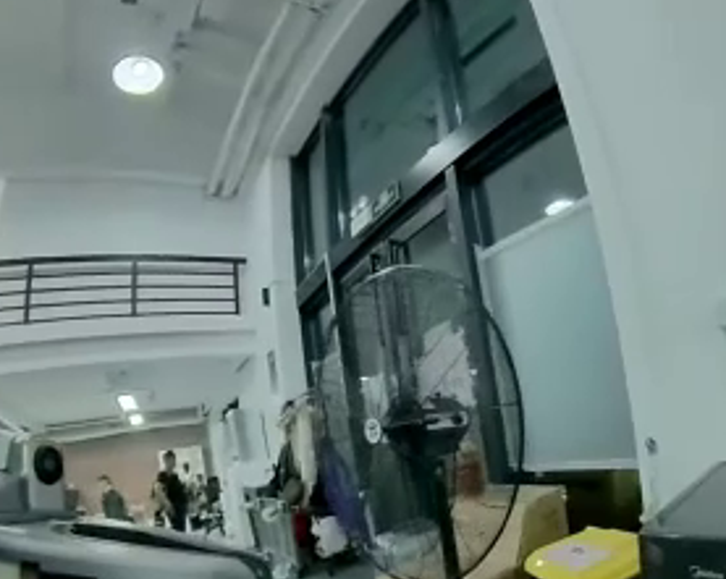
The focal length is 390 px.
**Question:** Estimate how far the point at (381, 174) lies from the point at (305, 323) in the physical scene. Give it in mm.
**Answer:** 1786 millimeters

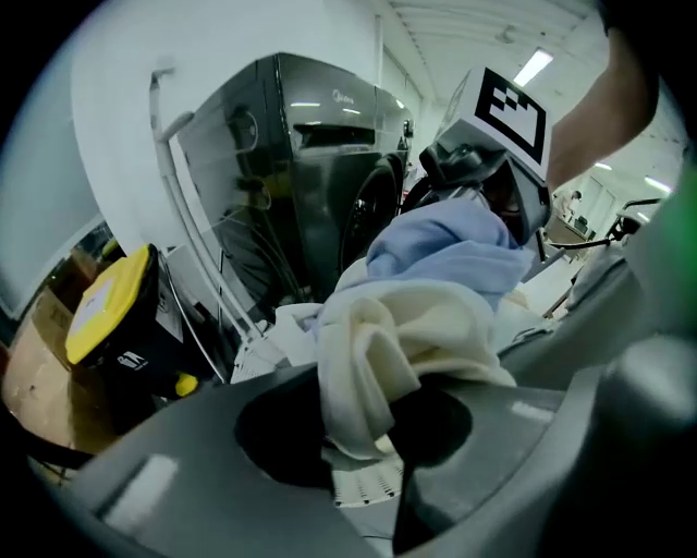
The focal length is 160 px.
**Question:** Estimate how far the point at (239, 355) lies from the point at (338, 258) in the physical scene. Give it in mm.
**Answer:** 587 millimeters

